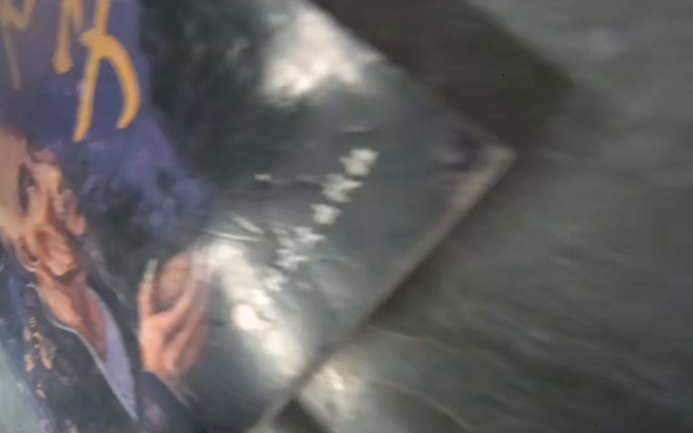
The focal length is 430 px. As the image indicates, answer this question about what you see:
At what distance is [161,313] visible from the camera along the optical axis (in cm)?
9.7

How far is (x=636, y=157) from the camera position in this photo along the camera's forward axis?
80mm

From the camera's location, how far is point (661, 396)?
8.1cm

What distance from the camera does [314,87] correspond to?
7.8 centimetres

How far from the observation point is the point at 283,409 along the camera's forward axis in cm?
10.6

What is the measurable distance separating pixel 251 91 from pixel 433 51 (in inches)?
1.35

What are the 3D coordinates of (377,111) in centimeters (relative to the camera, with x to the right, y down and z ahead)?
(0.4, -1.6, 7.5)

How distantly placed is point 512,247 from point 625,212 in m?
0.016

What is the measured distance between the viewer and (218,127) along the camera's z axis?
86 millimetres

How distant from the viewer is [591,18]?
8.1 centimetres

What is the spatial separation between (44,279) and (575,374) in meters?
0.133

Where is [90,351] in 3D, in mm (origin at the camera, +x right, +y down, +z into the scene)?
(-73, 36, 109)

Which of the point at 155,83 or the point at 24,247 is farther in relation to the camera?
the point at 24,247

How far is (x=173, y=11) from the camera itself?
0.282 ft

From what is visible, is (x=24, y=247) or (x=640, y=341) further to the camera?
(x=24, y=247)

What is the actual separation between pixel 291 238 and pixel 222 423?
0.045 metres

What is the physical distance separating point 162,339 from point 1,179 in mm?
77

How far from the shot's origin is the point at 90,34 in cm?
9.5

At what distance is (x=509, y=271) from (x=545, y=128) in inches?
0.93

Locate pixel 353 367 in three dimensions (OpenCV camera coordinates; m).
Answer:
(0.001, 0.032, 0.099)

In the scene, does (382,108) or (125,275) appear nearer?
(382,108)
